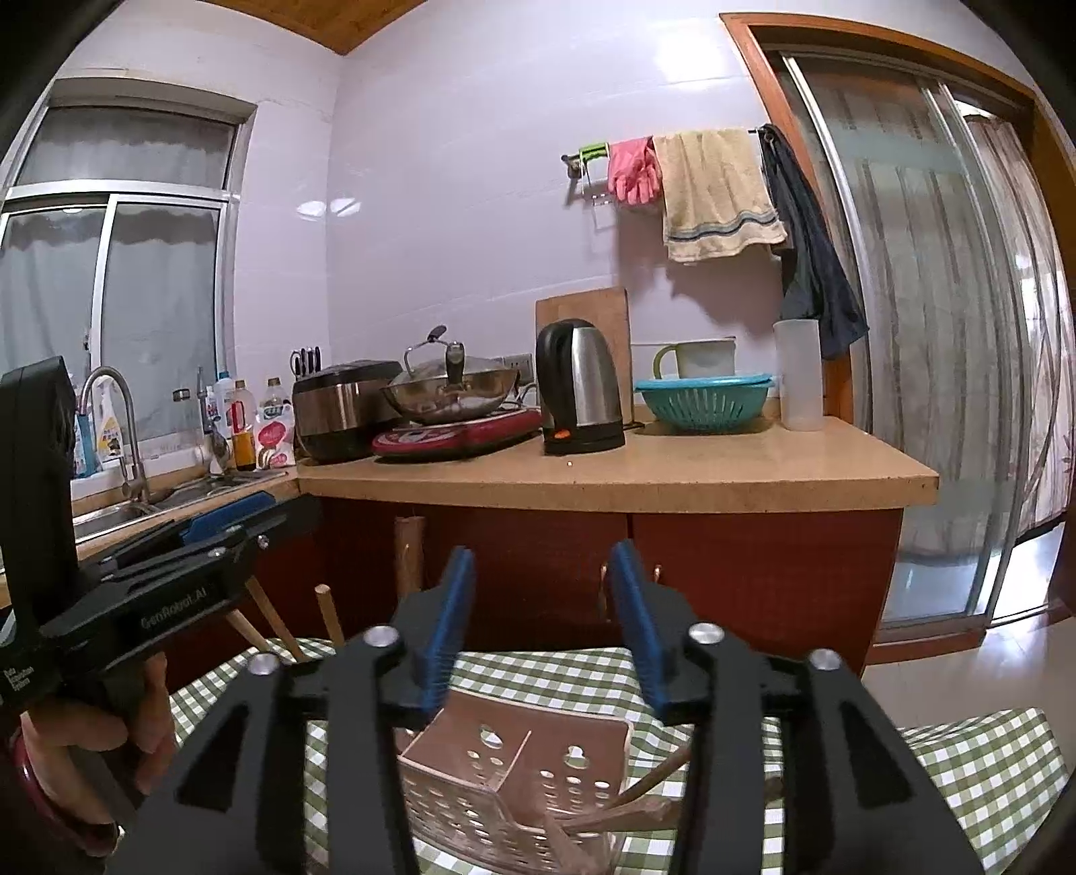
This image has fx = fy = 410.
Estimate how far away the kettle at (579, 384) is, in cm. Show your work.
Real size ≈ 13.9 cm
Endpoints: (539, 389), (617, 381)
Size in pixels = sqrt((617 - 539)^2 + (389 - 381)^2) = 78 px
Distance from the camera = focal length * real size / size in pixels = 410 * 13.9 / 78 = 73.1 cm
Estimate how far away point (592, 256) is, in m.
1.02
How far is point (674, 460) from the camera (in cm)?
58.3
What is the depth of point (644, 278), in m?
0.97
